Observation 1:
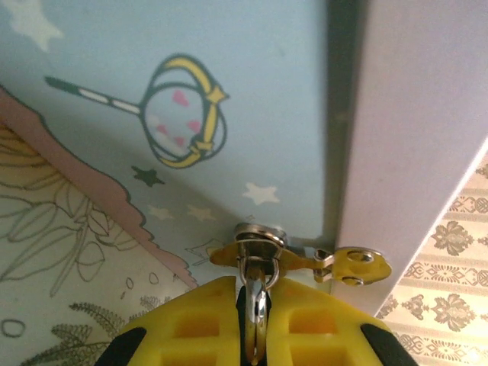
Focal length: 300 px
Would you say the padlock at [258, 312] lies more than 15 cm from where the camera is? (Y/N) N
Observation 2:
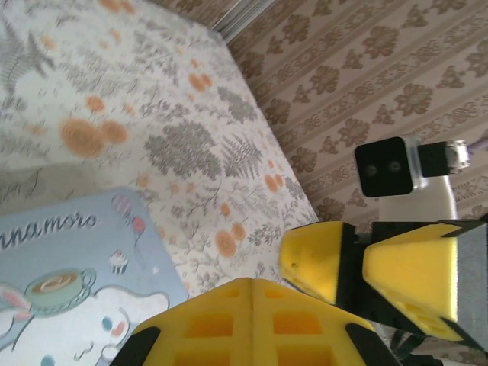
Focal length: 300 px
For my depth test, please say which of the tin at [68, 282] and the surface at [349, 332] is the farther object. Of the tin at [68, 282] and the surface at [349, 332], the more remote from the camera is the tin at [68, 282].
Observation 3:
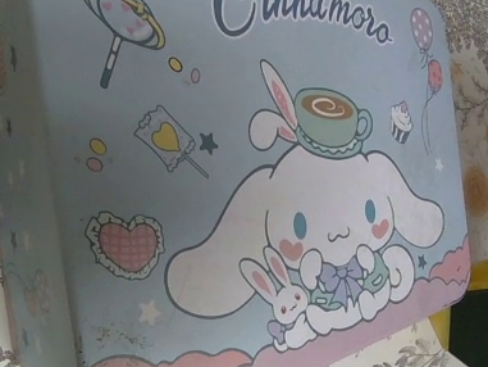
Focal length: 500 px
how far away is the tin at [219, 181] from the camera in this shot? As far as I can tell, the tin at [219, 181] is 13.5 cm from the camera.
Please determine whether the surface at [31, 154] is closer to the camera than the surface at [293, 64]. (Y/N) Y
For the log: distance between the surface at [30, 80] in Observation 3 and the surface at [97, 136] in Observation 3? distance from the surface at [30, 80] in Observation 3 to the surface at [97, 136] in Observation 3 is roughly 1.9 cm
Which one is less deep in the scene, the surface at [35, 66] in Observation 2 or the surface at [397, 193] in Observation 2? From the camera's viewpoint, the closer of the surface at [35, 66] in Observation 2 and the surface at [397, 193] in Observation 2 is the surface at [397, 193] in Observation 2.
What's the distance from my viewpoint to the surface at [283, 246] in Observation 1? Along the camera's viewing axis, the surface at [283, 246] in Observation 1 is 7.0 cm out.
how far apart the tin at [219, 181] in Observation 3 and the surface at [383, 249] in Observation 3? The tin at [219, 181] in Observation 3 and the surface at [383, 249] in Observation 3 are 7.5 cm apart.
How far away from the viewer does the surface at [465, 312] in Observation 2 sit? The surface at [465, 312] in Observation 2 lies at roughly 12.1 cm from the camera.
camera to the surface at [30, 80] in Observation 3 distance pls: The distance between the lens and the surface at [30, 80] in Observation 3 is 11.4 cm.
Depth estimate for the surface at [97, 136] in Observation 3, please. The surface at [97, 136] in Observation 3 appears at a camera distance of 11.4 cm.
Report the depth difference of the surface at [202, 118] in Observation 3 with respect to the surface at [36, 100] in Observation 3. Along the optical axis, the surface at [202, 118] in Observation 3 is offset behind the surface at [36, 100] in Observation 3 by 2.3 cm.
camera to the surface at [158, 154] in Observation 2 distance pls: From the lens, the surface at [158, 154] in Observation 2 is about 38.9 cm away.
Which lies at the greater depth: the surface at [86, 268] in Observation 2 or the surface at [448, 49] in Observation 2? Of the two, the surface at [86, 268] in Observation 2 and the surface at [448, 49] in Observation 2, the farther is the surface at [448, 49] in Observation 2.
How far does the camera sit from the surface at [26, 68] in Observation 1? From where the picture was taken, the surface at [26, 68] in Observation 1 is about 4.1 cm away.
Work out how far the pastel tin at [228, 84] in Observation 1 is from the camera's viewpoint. As far as I can tell, the pastel tin at [228, 84] in Observation 1 is 3.8 cm from the camera.
